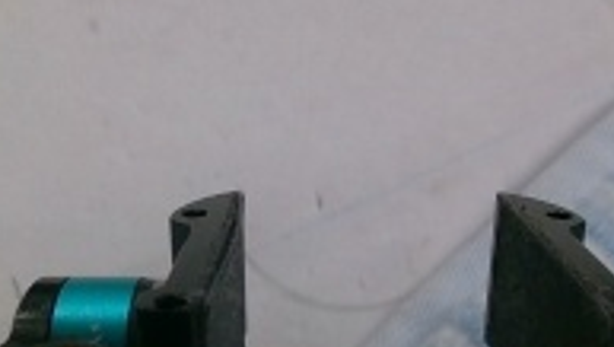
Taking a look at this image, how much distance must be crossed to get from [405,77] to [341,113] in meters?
0.023

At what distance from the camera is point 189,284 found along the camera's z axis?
0.077 m

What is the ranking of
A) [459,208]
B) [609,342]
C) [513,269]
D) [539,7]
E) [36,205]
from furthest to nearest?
[539,7]
[459,208]
[36,205]
[513,269]
[609,342]

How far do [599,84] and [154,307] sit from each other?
0.539 ft

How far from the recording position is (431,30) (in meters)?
0.196

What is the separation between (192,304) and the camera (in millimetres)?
73

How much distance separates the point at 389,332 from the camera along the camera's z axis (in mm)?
143

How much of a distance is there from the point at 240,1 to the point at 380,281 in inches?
3.40

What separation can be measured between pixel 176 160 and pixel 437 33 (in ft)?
0.279

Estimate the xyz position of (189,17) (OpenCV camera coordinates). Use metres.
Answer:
(-0.031, -0.040, 0.181)

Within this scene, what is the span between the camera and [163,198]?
15.0 centimetres

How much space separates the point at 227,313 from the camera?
0.085 metres

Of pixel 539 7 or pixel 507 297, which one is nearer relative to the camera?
pixel 507 297

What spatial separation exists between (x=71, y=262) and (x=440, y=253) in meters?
0.080

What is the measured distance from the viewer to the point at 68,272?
0.449 ft

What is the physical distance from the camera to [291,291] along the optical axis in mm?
144

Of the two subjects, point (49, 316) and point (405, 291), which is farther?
point (405, 291)

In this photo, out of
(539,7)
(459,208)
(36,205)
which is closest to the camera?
(36,205)

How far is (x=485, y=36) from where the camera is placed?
0.199m

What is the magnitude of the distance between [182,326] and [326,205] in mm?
87

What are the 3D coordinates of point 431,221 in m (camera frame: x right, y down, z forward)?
(0.029, 0.011, 0.161)

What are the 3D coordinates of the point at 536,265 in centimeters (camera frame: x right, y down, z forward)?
(3.0, 1.2, 9.0)

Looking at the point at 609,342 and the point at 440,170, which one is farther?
the point at 440,170
